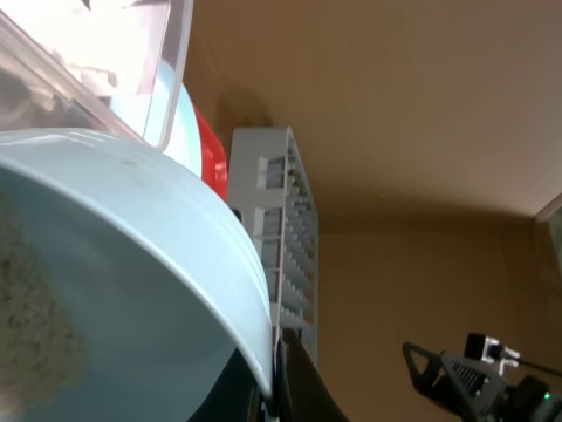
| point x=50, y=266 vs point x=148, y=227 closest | point x=148, y=227 |
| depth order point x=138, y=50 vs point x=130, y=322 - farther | point x=138, y=50 |
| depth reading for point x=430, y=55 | 581 mm |
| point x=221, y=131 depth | 629 mm |
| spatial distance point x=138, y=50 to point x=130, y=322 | 201 mm |
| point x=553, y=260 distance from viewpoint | 1111 mm |
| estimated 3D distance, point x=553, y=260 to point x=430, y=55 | 864 mm |
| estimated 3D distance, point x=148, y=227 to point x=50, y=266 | 80 mm |
